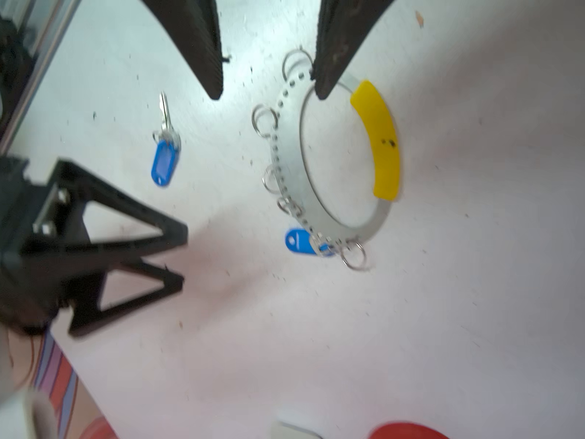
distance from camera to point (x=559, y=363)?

approx. 0.198 m

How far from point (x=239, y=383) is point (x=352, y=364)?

approx. 0.147 m

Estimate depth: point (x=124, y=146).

approx. 0.254 m

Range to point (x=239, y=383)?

approx. 0.298 m

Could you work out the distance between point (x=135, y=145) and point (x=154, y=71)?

approx. 0.073 m

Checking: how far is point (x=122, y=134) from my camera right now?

approx. 0.251 m

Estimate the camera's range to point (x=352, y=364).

approx. 0.246 m

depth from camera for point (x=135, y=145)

approx. 0.250 m

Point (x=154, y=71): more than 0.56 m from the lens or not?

nope

